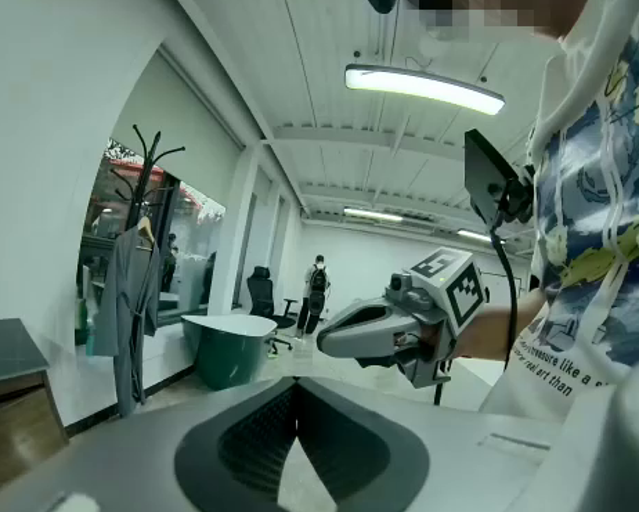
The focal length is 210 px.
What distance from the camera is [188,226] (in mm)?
1803

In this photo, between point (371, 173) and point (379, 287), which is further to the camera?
point (379, 287)

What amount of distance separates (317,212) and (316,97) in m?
3.106

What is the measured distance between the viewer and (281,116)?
7.273ft

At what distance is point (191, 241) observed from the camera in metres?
1.881

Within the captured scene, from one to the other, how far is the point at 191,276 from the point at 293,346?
1.858 meters

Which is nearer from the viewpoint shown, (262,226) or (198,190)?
(198,190)

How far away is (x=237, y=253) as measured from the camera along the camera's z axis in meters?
2.285

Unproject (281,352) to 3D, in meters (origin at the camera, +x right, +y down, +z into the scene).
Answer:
(-0.513, 1.333, 2.657)

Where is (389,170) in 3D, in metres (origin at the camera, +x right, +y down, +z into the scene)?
(1.081, -1.316, 3.104)

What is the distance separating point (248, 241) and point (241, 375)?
223.7 centimetres

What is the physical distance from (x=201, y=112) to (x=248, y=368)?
2.248 metres

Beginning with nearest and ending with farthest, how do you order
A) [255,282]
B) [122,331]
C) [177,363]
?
[122,331], [177,363], [255,282]

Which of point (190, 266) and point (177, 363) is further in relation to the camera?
point (190, 266)

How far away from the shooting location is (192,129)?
1476 mm

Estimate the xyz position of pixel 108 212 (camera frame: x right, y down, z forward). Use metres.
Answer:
(-1.363, -0.331, 0.972)

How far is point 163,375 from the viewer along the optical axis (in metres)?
1.213

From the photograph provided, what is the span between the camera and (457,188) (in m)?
3.146

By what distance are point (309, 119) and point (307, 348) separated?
3.117 m

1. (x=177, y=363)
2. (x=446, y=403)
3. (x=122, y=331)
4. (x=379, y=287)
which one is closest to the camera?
(x=122, y=331)

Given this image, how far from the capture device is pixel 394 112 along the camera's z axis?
193.3cm

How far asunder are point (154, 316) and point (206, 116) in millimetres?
1780

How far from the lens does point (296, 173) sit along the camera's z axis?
11.692ft
